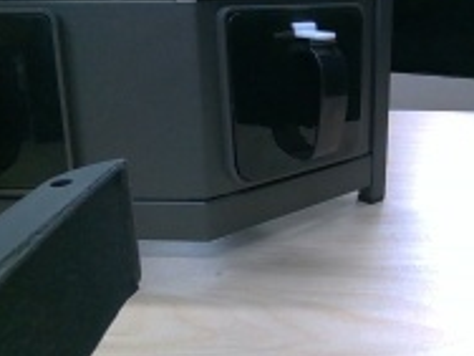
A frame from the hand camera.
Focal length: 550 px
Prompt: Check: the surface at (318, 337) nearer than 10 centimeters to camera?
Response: no

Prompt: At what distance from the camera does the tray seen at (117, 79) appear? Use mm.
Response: 226 millimeters or so.

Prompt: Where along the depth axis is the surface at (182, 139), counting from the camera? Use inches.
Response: I'd say 8.9 inches.

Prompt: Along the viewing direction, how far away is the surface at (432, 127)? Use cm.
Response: I'd estimate 48.8 centimeters.

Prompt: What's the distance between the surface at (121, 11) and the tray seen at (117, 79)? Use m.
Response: I get 0.026 meters.

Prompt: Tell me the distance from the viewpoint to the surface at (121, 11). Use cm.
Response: Roughly 21.6 centimeters.

